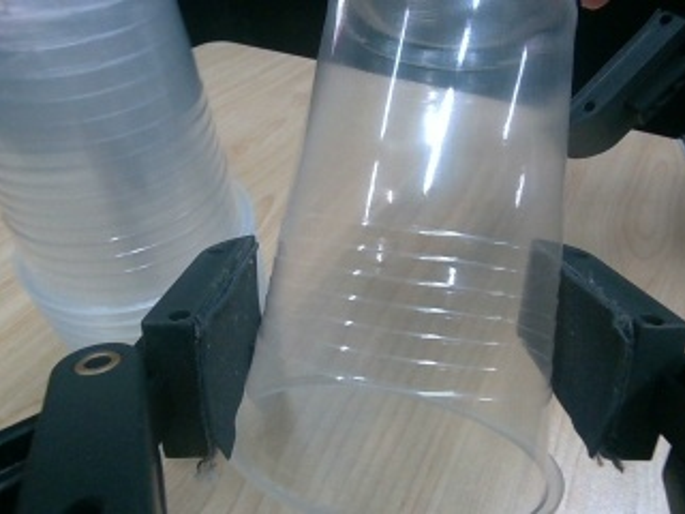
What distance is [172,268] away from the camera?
0.128 m

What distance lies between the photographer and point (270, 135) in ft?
1.239

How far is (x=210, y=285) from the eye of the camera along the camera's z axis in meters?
0.083

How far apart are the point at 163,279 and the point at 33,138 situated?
0.046 metres

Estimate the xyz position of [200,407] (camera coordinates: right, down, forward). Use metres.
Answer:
(-0.023, 0.024, 0.074)

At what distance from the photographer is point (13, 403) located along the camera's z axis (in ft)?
0.673

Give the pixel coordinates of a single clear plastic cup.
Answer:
(431, 247)

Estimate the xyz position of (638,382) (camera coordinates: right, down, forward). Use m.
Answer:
(0.044, 0.019, 0.068)

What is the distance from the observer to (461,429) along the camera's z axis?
0.624 feet

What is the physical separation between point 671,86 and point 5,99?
0.167 meters

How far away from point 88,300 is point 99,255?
0.015 m

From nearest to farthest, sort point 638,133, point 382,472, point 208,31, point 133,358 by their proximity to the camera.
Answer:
point 133,358
point 382,472
point 638,133
point 208,31

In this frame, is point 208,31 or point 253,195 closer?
point 253,195

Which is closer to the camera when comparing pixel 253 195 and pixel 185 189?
pixel 185 189

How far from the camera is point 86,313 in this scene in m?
0.124

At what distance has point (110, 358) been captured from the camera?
0.071 meters

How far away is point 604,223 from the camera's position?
0.952 ft
